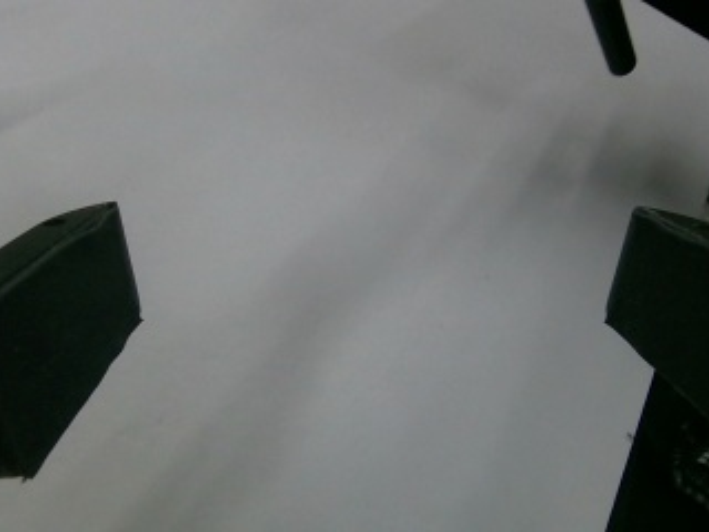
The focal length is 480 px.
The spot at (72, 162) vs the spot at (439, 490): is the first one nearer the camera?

Nope

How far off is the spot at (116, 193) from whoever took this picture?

192 mm

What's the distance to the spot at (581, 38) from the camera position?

372 mm

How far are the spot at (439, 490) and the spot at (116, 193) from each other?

167 mm

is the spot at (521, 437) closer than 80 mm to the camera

Nope

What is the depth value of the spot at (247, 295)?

185 mm

